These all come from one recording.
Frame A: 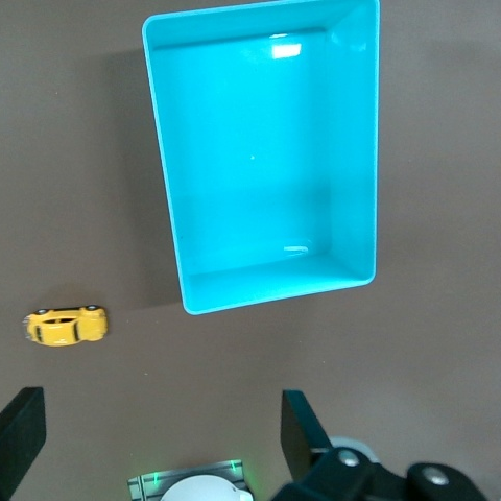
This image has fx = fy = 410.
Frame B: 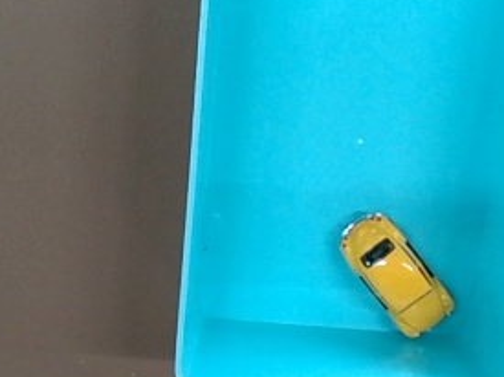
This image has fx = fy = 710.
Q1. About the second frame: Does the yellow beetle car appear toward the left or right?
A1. right

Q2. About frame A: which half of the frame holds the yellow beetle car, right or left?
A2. left

